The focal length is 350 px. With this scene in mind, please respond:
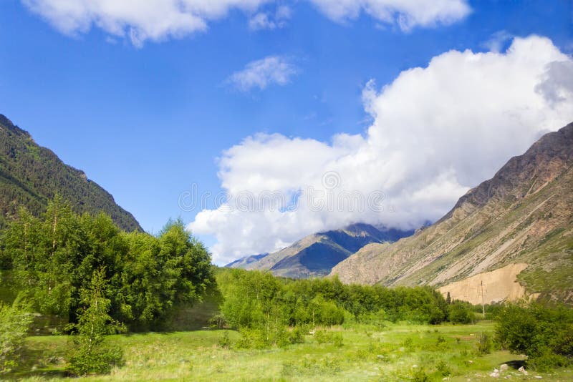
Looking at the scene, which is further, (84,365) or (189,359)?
(189,359)

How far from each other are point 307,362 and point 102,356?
19.6 m

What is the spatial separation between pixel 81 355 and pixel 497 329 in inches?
1605

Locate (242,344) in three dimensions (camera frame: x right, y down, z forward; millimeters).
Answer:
(-6134, 21394, 48250)

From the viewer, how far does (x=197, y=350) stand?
43656 mm

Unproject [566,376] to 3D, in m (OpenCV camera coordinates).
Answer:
(20.06, 13.29, 24.78)

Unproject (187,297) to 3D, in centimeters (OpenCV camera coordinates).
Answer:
(-1761, 1901, 6150)

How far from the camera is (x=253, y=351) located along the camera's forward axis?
149 feet

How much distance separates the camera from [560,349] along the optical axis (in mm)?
29281

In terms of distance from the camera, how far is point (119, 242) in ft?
172

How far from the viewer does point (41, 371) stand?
28.8 meters

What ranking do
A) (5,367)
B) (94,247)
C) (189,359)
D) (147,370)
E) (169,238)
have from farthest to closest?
(169,238) > (94,247) > (189,359) > (147,370) > (5,367)

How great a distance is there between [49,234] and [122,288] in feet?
39.3

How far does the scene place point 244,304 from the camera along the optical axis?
214 feet

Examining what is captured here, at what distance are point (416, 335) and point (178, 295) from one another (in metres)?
47.8

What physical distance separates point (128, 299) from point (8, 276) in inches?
647

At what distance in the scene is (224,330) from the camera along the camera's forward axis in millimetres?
64250

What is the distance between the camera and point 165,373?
30141mm

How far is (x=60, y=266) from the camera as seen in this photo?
43062 mm

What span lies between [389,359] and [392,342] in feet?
73.9

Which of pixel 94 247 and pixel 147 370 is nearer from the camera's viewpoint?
pixel 147 370

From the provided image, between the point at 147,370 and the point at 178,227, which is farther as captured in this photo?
the point at 178,227

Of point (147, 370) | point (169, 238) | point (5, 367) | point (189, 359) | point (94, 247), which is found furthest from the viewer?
point (169, 238)
